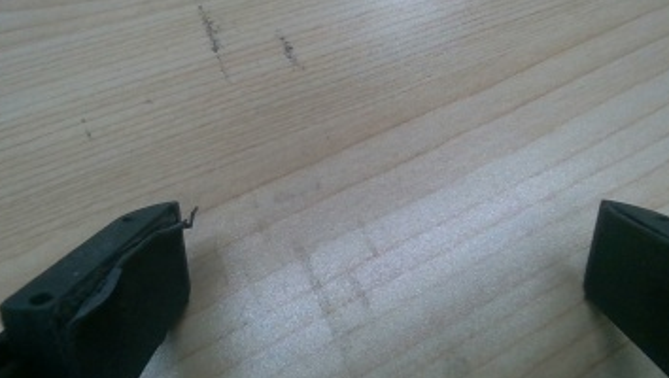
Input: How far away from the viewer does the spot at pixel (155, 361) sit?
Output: 92 mm
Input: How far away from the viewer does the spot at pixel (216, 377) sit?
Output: 90 mm
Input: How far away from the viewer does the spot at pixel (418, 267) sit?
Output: 101 mm
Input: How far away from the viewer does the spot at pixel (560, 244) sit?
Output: 103 mm
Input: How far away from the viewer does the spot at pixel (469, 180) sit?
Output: 111 mm
